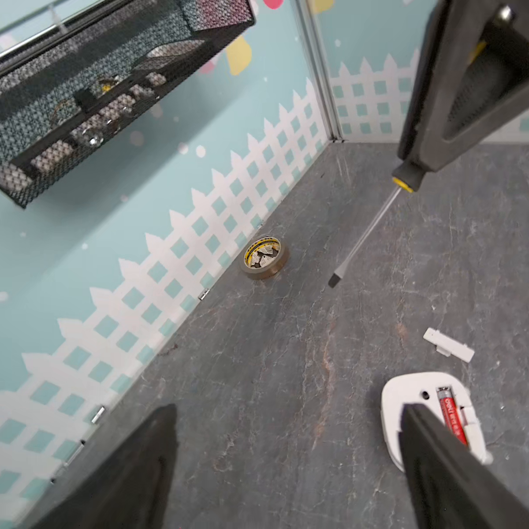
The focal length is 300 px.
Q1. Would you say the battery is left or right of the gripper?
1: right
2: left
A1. 1

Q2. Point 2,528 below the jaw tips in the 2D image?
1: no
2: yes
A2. 2

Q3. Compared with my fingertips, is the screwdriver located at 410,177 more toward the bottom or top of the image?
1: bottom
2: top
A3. 2

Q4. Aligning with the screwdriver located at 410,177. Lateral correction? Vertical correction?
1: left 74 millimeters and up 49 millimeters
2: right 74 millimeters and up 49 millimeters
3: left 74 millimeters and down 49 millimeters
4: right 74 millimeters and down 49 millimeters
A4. 2

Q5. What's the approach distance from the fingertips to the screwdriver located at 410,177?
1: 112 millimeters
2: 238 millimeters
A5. 1

